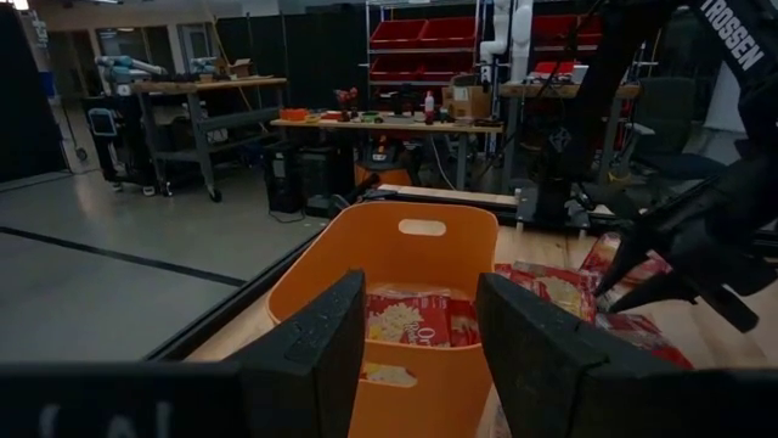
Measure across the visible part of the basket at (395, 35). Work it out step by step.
Physical size ≈ 42.5 cm
Edges: (372, 34), (419, 34)
Apparent size = 419 - 372 = 47 px
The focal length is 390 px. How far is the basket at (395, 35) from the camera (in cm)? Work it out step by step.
Distance = focal length × physical size / apparent size = 390 × 42.5 / 47 = 352.7 cm
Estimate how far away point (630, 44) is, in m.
0.51
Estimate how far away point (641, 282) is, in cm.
41.0
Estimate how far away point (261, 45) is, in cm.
424.8
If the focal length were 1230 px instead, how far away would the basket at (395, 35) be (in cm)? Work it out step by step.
Distance = focal length × physical size / apparent size = 1230 × 42.5 / 47 = 1112.2 cm
